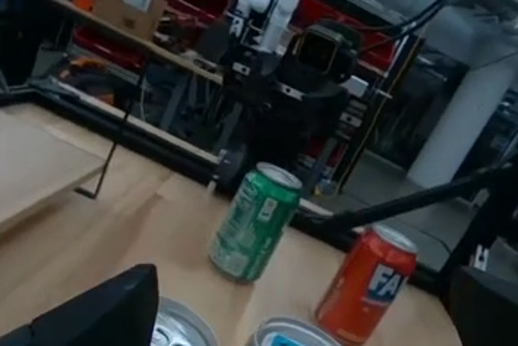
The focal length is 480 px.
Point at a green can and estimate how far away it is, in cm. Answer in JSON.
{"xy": [265, 203], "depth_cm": 48.0}
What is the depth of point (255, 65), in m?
0.57
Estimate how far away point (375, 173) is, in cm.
517.0
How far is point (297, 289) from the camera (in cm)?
57.3
